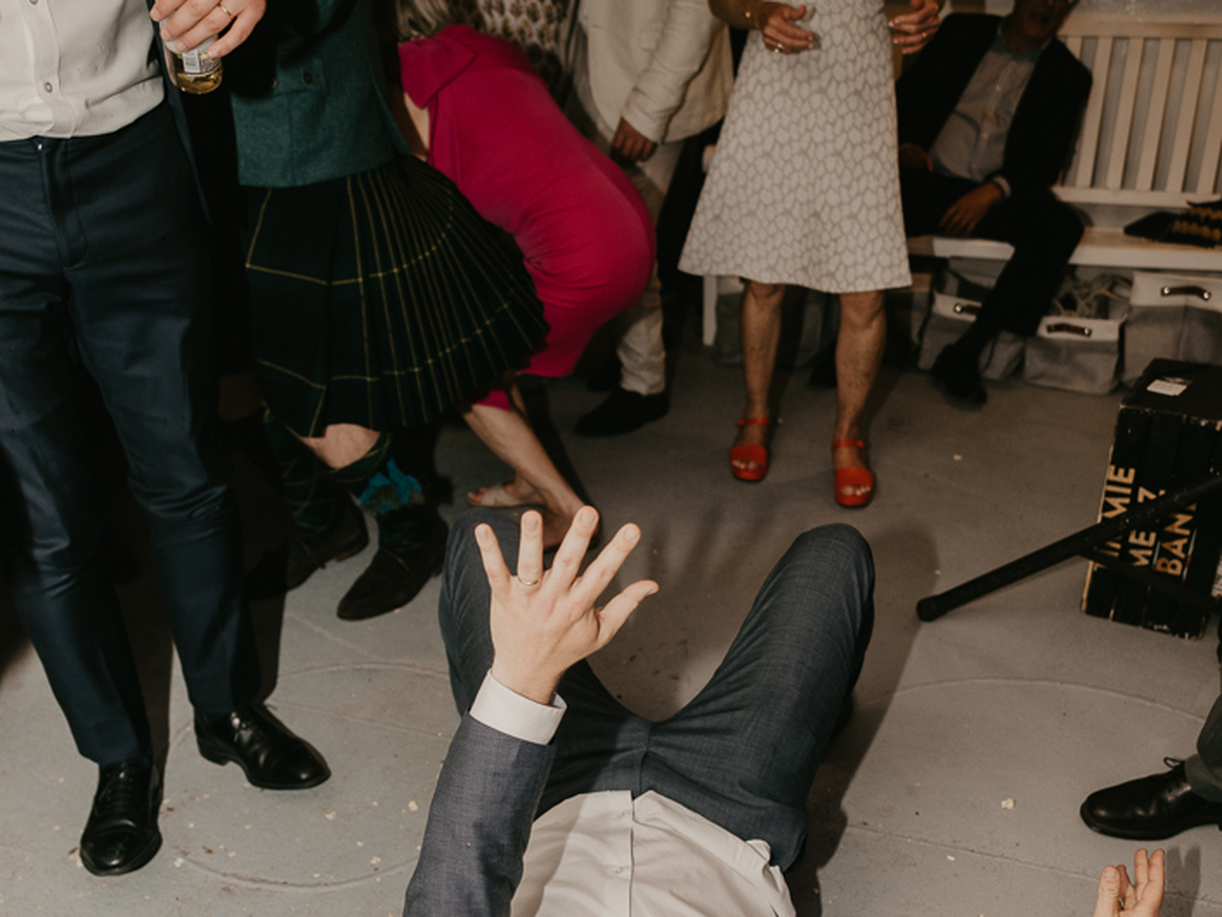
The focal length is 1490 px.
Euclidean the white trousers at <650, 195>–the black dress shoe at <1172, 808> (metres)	1.88
